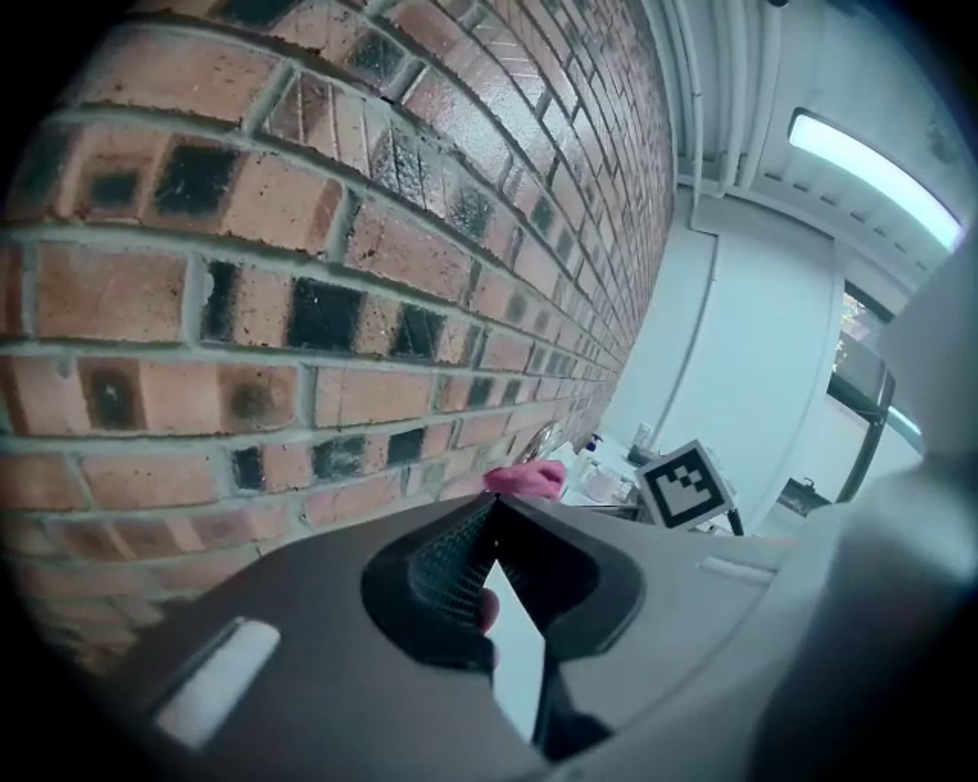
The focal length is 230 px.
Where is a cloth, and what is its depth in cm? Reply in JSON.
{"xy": [527, 478], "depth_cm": 26.7}
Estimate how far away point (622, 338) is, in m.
0.937
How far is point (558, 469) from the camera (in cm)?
27.8
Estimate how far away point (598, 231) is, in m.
0.361
